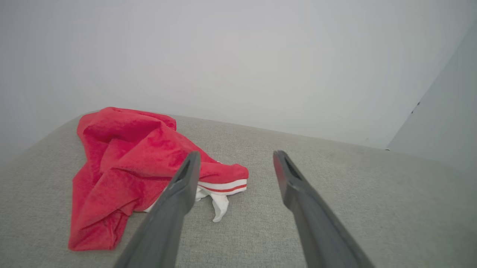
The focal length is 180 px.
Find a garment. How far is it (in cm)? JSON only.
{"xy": [138, 150], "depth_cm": 19.5}
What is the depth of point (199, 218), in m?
0.228
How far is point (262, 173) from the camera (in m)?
0.315
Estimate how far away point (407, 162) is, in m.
0.448
